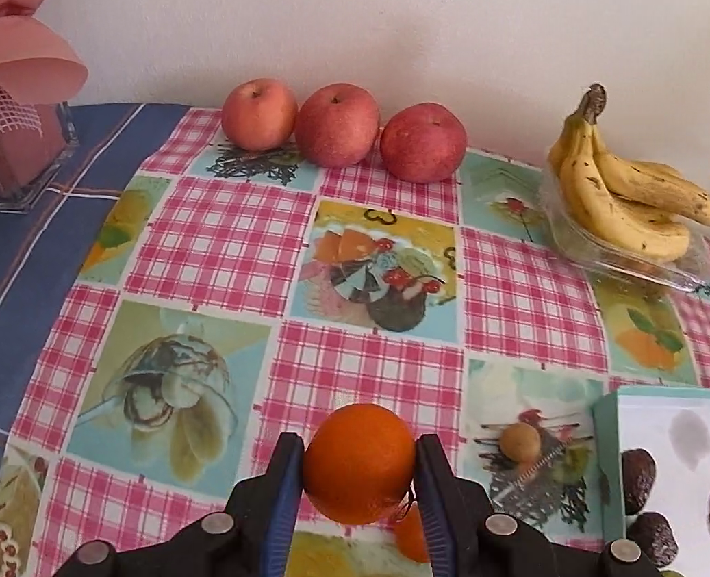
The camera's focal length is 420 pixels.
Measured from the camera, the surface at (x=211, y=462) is 8.4 in away.
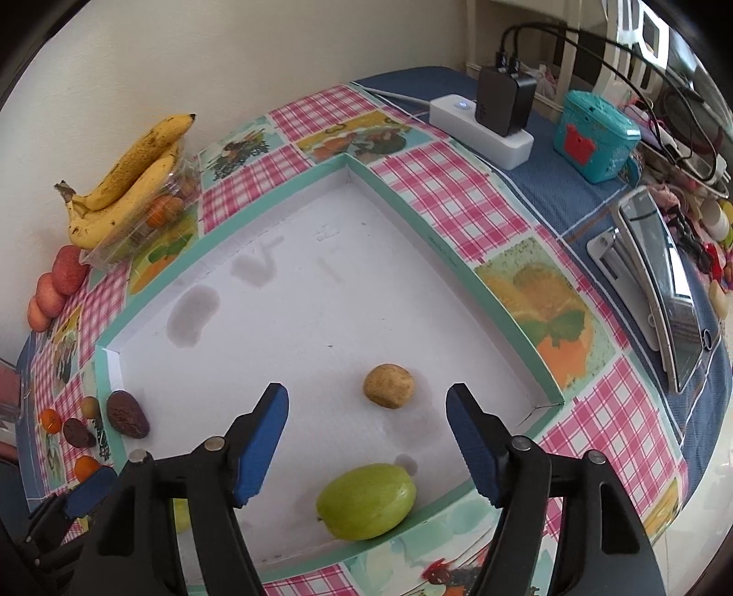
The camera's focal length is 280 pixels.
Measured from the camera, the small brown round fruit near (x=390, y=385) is 5.4 in away.
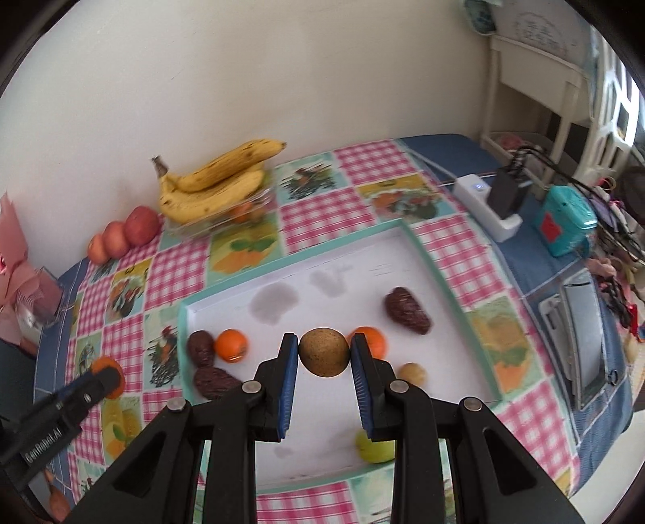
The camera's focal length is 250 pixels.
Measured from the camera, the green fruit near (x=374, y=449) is 6.2 in away.
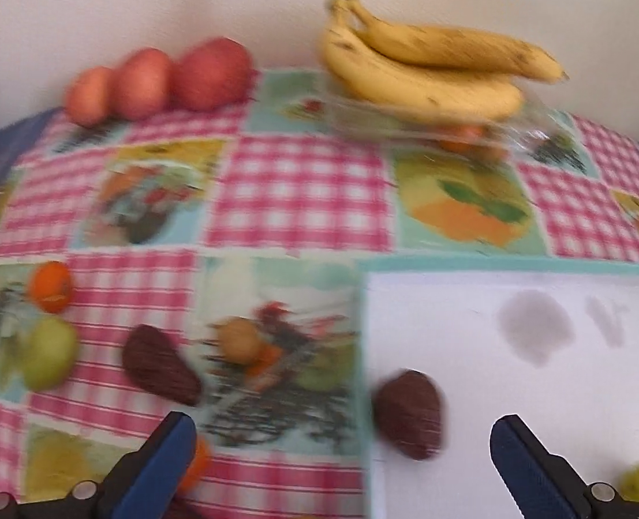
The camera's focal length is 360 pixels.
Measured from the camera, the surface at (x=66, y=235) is 9.3 in away.
